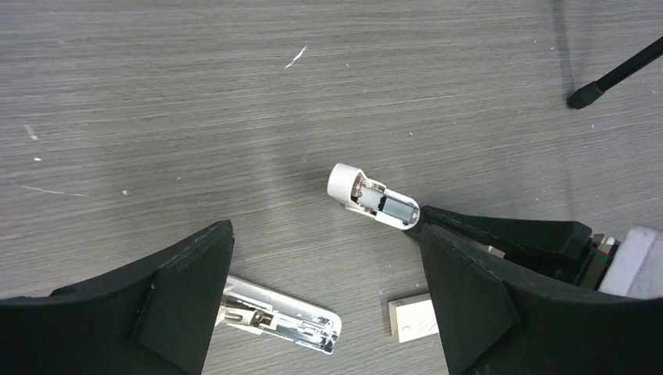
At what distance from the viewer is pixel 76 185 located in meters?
0.224

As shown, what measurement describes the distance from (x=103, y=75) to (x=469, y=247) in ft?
0.828

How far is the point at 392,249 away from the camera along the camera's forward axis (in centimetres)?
28.6

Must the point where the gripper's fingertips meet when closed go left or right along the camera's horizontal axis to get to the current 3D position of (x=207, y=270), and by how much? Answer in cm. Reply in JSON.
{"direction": "left", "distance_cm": 4.0}

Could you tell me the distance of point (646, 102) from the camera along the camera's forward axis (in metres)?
0.363

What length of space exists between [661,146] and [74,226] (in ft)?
1.838

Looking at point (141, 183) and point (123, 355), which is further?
point (141, 183)

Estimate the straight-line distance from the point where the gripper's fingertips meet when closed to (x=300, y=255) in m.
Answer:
0.123

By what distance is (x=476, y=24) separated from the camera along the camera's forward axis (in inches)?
12.05

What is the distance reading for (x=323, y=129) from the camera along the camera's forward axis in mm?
269

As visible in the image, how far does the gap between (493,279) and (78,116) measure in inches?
10.36

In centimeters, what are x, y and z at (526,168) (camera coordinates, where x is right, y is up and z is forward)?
(18.7, 2.0, 32.2)

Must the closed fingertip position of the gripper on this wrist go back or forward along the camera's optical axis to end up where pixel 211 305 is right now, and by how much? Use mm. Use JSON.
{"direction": "back", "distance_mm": 26}

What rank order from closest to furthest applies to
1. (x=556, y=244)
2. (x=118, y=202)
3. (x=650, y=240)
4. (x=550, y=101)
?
(x=650, y=240)
(x=556, y=244)
(x=118, y=202)
(x=550, y=101)

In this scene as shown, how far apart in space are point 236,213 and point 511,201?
250 millimetres

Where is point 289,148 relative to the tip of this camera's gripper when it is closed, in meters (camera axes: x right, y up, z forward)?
(-0.029, 0.050, 0.113)

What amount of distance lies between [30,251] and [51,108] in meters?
0.095

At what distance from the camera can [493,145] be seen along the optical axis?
12.28 inches

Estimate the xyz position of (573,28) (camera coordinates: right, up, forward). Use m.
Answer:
(0.243, 0.161, 0.336)

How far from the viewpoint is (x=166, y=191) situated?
23.9 centimetres

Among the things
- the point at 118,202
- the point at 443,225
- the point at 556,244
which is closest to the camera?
the point at 556,244

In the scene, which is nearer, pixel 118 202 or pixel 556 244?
pixel 556 244

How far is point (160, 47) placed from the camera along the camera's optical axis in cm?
23.7

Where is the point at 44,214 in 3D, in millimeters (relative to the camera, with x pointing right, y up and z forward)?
(-189, -17, 220)

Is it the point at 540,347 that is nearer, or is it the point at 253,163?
the point at 540,347

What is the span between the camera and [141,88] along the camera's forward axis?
0.234 m

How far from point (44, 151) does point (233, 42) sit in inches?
5.76
